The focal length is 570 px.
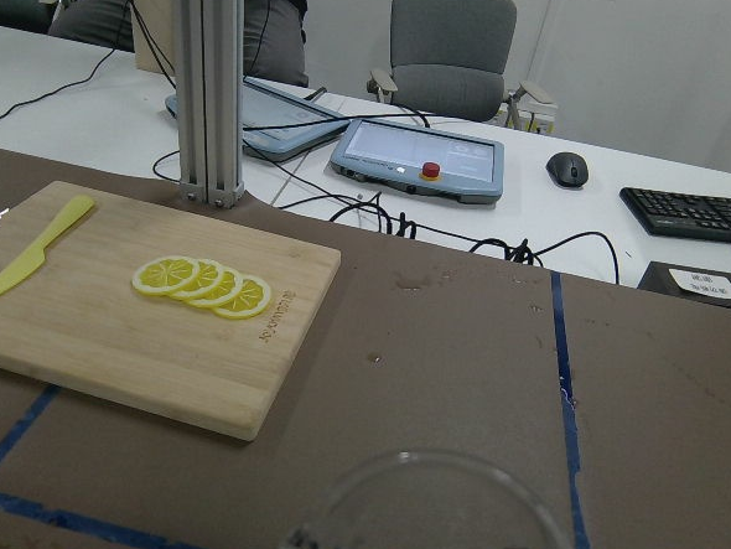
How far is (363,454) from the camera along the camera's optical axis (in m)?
0.42

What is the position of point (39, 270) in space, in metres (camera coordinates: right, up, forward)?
(-0.290, 0.003, 0.510)

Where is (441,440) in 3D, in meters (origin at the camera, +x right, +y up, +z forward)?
(0.059, -0.128, 0.444)

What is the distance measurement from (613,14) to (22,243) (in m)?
2.30

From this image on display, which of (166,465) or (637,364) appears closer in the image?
(166,465)

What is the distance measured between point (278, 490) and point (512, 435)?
18.8 cm

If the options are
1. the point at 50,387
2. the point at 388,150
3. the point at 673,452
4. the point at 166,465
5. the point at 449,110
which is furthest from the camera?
the point at 449,110

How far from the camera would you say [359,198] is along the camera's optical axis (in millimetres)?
923

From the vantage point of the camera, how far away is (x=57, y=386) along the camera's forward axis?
1.432ft

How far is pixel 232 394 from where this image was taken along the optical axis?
0.43 metres

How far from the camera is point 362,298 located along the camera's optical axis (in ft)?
1.86

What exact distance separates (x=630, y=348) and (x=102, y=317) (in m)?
0.48

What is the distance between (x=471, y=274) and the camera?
0.62m

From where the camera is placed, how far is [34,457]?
388mm

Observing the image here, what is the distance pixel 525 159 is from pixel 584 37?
1.43m

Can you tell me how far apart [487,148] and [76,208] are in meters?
0.75

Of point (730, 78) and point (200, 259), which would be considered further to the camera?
point (730, 78)

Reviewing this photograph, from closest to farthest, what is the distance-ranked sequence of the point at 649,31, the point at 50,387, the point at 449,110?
the point at 50,387
the point at 449,110
the point at 649,31

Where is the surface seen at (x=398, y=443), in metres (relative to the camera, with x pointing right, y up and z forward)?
(0.025, -0.128, 0.436)

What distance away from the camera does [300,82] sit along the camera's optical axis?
1.35 metres

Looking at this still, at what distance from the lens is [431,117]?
1221 mm

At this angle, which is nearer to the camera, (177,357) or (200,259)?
(177,357)

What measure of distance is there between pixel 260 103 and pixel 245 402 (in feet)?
2.66
